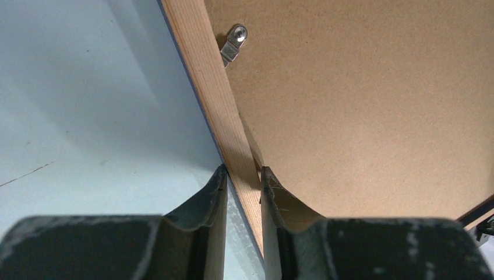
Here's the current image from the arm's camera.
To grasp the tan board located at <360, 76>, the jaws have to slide right.
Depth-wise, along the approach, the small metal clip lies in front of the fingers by 0.031 m.
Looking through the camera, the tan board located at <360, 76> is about 0.151 m away.
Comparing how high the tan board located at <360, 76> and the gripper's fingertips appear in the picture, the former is higher.
